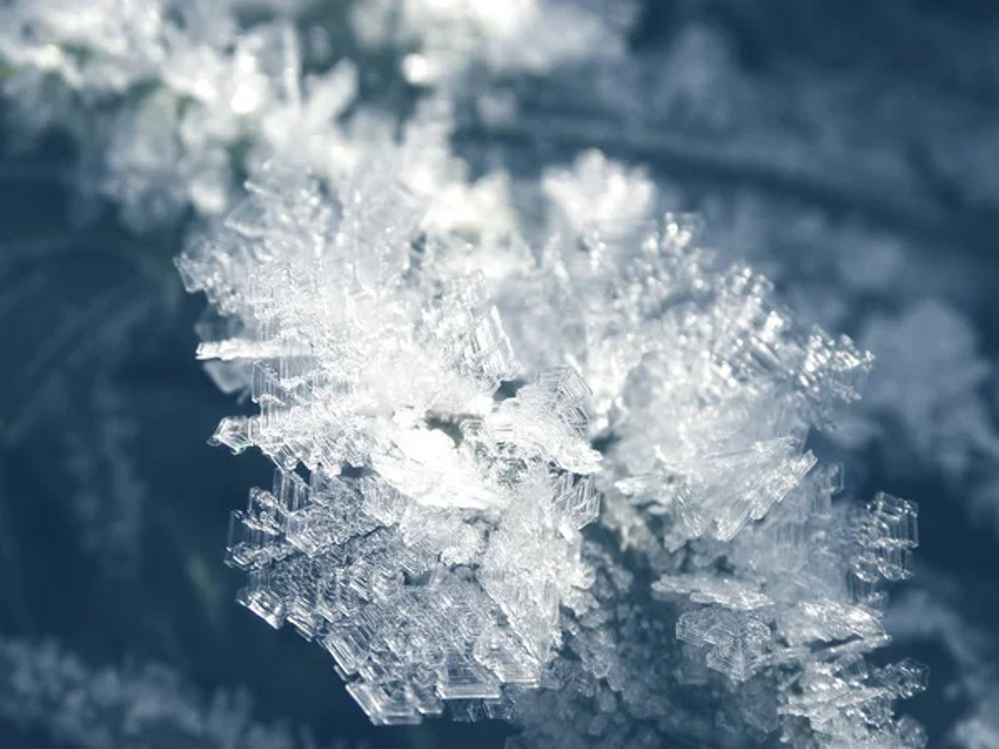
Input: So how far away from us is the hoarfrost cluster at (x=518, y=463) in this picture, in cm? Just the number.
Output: 3.6
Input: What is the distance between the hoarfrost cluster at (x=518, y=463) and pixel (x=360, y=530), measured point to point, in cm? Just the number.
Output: 0.4
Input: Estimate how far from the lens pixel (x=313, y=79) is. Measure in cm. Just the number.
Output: 4.6
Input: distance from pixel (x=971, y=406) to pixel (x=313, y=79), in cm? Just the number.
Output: 2.3
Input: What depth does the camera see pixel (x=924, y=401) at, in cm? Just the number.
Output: 4.5
